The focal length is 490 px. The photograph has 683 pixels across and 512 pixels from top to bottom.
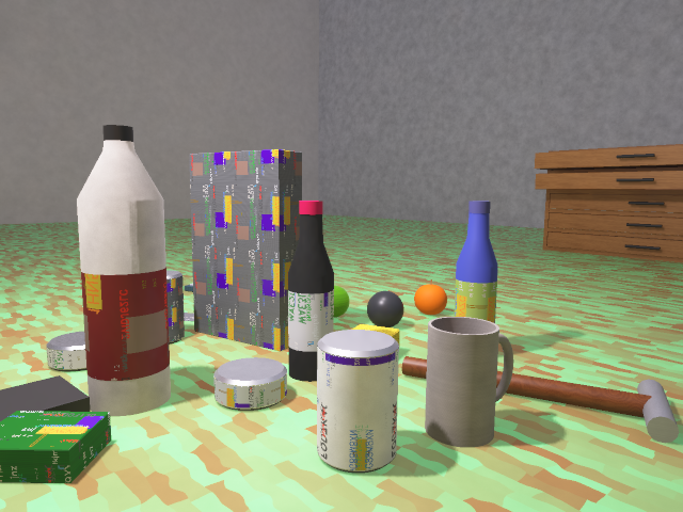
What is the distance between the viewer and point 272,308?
75.4 cm

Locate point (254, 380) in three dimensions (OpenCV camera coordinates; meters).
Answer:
(-0.096, 0.138, 0.548)

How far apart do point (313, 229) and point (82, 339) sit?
0.36 meters

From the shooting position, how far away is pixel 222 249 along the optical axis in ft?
2.62

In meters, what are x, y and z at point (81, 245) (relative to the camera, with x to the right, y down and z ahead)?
(-0.275, -0.011, 0.523)

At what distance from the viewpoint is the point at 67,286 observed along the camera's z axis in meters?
1.25

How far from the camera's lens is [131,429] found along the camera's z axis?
506 mm

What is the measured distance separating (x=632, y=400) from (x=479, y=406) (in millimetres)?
196

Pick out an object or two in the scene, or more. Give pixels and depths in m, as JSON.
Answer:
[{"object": "box", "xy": [50, 445], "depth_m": 0.414}, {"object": "hammer", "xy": [587, 398], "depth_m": 0.555}, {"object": "can", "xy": [250, 383], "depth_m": 0.545}, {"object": "bottle", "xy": [308, 294], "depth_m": 0.622}]

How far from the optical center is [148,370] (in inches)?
21.41

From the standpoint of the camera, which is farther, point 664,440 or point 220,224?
point 220,224

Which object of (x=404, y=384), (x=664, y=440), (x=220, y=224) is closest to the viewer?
(x=664, y=440)

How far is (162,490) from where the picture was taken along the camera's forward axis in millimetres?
404

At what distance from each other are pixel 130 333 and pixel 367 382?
272 mm

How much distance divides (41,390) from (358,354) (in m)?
0.37

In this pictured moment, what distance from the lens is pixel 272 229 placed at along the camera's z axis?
2.421ft

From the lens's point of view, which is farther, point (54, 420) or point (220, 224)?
point (220, 224)

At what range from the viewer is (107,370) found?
52.8 centimetres
